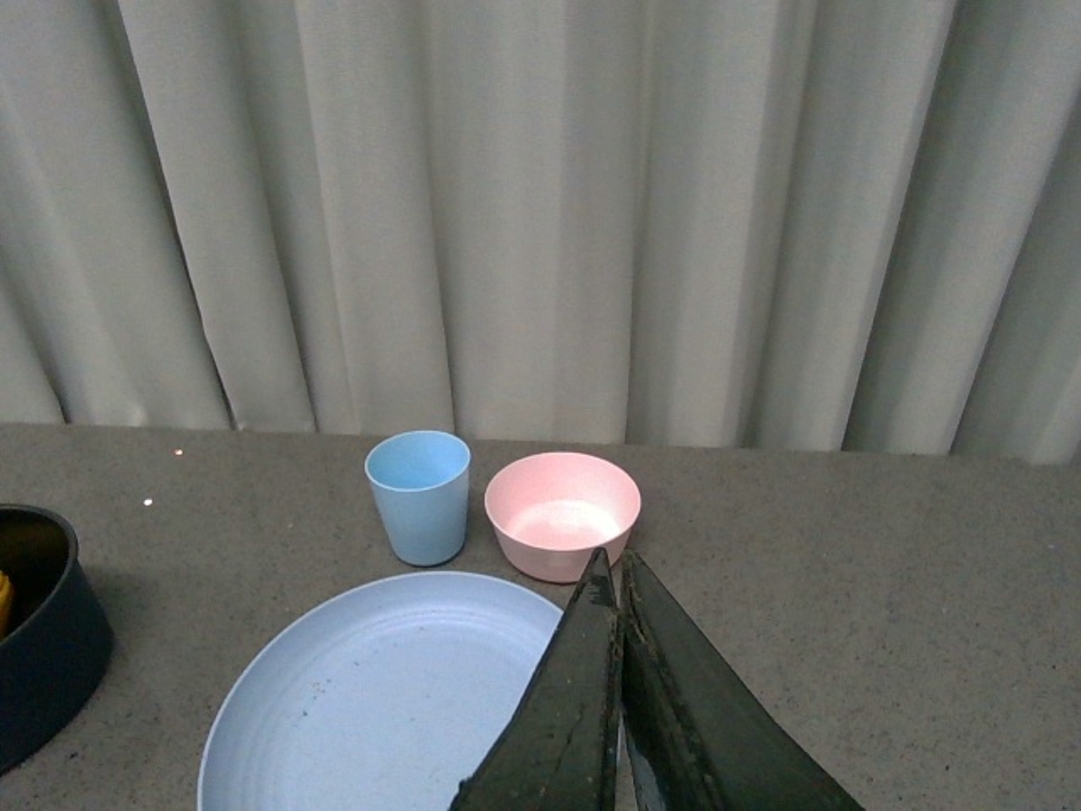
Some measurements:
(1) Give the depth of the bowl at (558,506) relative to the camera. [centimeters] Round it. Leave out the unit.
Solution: 57
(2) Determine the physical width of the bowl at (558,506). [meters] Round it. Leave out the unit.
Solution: 0.11
